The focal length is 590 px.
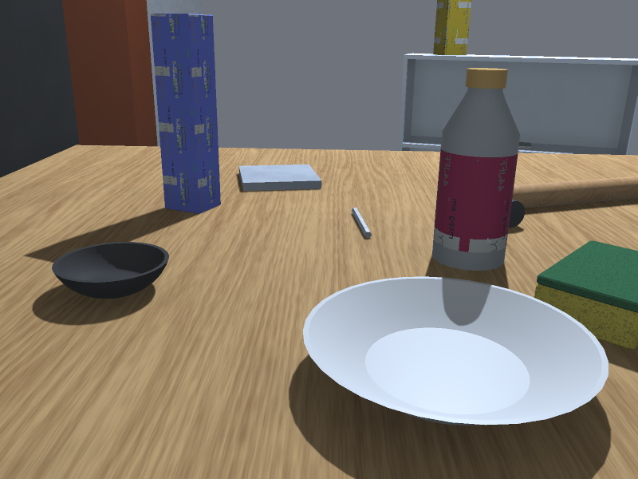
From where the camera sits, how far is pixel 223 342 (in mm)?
350

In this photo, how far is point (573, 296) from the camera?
1.191 ft

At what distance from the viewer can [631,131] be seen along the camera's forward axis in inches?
61.04

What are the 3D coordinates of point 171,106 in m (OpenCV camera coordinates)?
(-0.143, -0.129, 0.572)

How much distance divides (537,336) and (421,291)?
0.249 feet

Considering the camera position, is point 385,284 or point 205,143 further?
point 205,143

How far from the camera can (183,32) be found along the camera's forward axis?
54.2 centimetres

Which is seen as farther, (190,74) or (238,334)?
(190,74)

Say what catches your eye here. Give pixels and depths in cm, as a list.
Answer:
- bowl (111, 267): 44.2 cm
- box (187, 110): 56.6 cm
- bottle (476, 176): 43.9 cm

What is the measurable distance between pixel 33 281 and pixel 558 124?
1.635 m

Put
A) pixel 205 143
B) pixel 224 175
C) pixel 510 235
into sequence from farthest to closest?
pixel 224 175 → pixel 205 143 → pixel 510 235

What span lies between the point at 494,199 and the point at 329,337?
194 mm

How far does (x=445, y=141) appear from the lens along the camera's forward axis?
17.80 inches

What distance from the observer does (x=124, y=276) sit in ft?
1.418

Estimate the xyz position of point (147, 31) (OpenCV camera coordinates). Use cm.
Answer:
(-70.0, -85.0, 240.7)

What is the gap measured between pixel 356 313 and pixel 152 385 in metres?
0.124

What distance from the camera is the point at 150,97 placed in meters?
2.457

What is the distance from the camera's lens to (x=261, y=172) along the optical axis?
73.7 centimetres
